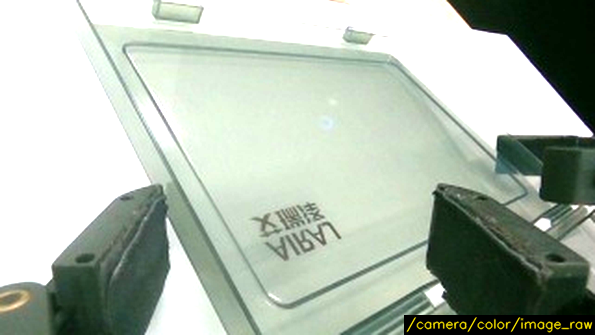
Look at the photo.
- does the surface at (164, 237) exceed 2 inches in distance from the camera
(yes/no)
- yes
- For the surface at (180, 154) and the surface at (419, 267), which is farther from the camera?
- the surface at (419, 267)
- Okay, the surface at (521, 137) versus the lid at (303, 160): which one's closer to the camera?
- the lid at (303, 160)
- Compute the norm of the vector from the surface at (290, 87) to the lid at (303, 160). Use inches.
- 1.6 inches
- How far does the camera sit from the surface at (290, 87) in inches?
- 7.1 inches
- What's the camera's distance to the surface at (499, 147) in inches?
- 9.2 inches
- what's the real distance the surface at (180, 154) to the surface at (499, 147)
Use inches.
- 7.4 inches
